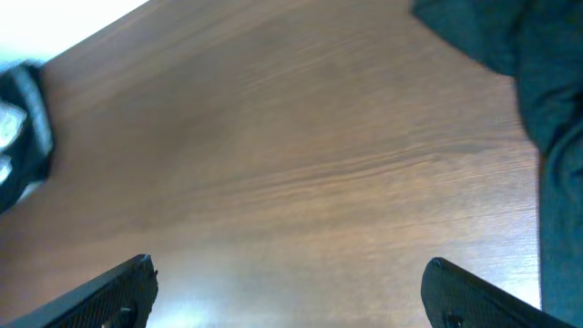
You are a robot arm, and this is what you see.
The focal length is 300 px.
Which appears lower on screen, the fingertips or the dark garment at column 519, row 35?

The fingertips.

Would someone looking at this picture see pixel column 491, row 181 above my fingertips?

Yes.

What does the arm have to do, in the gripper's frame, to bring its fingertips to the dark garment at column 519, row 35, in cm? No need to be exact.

Right: 26 cm, up: 6 cm, forward: 29 cm.

